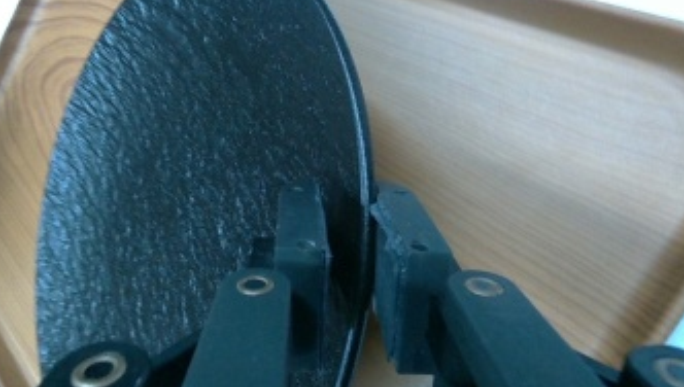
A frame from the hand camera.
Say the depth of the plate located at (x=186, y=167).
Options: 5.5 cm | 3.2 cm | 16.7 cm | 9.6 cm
16.7 cm
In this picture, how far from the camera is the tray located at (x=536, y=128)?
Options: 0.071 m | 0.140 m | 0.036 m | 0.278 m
0.140 m
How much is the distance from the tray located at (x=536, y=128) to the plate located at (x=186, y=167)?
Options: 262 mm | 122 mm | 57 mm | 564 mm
122 mm
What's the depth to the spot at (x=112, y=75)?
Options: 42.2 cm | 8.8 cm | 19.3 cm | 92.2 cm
19.3 cm
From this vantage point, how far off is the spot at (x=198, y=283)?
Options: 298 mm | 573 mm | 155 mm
155 mm
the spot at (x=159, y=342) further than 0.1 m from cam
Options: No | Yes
Yes
